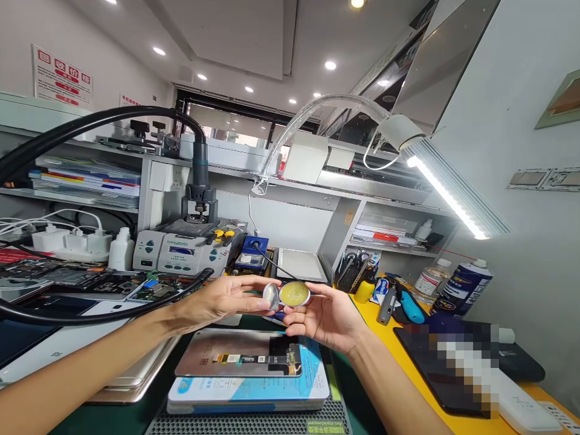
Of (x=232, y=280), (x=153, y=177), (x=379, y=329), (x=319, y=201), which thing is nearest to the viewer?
(x=232, y=280)

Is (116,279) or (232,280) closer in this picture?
(232,280)

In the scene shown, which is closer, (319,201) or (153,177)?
(153,177)

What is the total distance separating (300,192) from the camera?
658 mm

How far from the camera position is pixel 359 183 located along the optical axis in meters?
0.477

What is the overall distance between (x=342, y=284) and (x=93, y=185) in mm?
685

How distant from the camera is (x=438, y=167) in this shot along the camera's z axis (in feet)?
0.659

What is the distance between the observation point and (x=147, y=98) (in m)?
3.033

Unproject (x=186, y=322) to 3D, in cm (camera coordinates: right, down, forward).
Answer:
(-12.2, 16.5, 23.9)

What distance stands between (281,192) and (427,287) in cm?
58.0

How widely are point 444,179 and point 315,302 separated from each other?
30.0 cm

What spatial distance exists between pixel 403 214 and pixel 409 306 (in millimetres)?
356

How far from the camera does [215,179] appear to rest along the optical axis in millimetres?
665

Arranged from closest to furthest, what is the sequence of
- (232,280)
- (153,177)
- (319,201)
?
1. (232,280)
2. (153,177)
3. (319,201)

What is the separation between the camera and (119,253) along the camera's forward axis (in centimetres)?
45.7

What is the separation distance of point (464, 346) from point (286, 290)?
474 millimetres

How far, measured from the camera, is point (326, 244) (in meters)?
0.686

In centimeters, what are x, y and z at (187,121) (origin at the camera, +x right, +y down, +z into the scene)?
(-18.2, -22.5, 35.7)

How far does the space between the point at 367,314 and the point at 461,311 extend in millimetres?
229

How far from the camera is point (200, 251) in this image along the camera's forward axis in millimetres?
447

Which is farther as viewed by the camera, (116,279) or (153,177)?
(153,177)

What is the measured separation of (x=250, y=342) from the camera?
29.5 centimetres

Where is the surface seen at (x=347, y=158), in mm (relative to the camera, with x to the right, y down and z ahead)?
(144, -192, 469)
